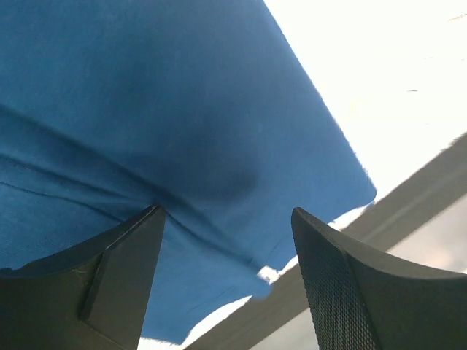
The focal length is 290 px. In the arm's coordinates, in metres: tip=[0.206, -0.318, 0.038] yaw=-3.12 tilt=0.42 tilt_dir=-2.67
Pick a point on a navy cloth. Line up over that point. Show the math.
Navy cloth: at (180, 105)
Spot straight below the gripper: (213, 189)
Gap right in the picture ≈ -0.013 m
Gap up in the picture ≈ 0.053 m
Picture right, in the arm's axes = (cos(yaw), sin(yaw)) = (cos(-3.12), sin(-3.12)) = (-1.000, -0.022)
Picture up, in the arm's axes = (-sin(yaw), cos(yaw)) = (0.022, -1.000)
Move = gap right × picture right + gap up × picture up = -0.013 × (-1.000, -0.022) + 0.053 × (0.022, -1.000) = (0.014, -0.053) m
Target = tip + move = (0.206, -0.318) + (0.014, -0.053) = (0.220, -0.371) m
Length of the move = √(0.014² + (-0.053)²) = 0.055 m
Lined up already (within 0.02 m)? 0.055 ≥ 0.02, so no
